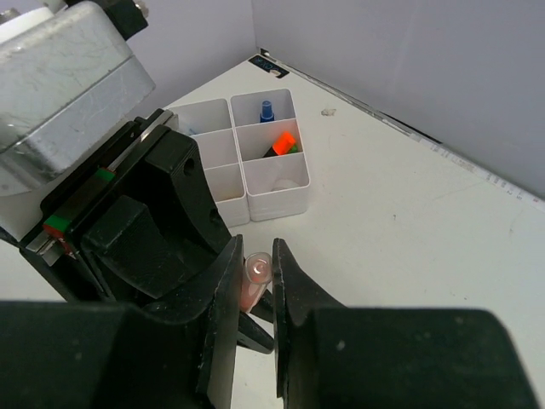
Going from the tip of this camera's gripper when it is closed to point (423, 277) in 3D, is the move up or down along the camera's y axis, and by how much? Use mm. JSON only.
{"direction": "down", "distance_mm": 75}

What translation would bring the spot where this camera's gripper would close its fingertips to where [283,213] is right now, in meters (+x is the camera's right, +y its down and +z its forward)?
(0.023, -0.011, 0.352)

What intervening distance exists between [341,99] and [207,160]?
1.006 feet

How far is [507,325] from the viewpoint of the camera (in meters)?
0.413

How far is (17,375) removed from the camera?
0.030 meters

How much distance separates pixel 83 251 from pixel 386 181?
1.644 ft

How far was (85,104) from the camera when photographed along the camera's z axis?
0.212 ft

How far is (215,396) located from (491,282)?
47.9 centimetres

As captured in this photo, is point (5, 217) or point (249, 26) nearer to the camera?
point (5, 217)

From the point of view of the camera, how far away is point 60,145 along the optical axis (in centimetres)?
6.3

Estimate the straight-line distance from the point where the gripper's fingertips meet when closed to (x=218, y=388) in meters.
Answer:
0.077

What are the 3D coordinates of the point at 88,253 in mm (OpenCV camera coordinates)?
(-56, 13, 101)

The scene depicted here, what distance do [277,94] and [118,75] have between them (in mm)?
456

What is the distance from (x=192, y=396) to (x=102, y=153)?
3.20 inches

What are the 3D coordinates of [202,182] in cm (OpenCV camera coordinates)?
(-3.0, -1.1, 14.3)

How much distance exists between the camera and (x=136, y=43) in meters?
0.638

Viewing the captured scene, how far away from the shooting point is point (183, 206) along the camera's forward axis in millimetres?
134

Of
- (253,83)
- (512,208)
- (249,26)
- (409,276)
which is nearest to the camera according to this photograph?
(409,276)

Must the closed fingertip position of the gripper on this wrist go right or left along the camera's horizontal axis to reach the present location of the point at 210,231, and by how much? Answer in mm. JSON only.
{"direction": "left", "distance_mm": 21}

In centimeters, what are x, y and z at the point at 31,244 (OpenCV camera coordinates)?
(-7.4, 1.1, 10.1)

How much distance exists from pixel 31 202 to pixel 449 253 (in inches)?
19.45

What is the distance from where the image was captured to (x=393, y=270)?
0.458 metres

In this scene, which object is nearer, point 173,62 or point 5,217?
point 5,217

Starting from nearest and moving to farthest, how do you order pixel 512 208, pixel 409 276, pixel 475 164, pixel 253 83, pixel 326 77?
pixel 409 276 → pixel 512 208 → pixel 475 164 → pixel 253 83 → pixel 326 77

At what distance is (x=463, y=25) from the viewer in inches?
18.99

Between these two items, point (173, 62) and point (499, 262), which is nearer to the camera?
point (499, 262)

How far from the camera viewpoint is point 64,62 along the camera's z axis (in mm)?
61
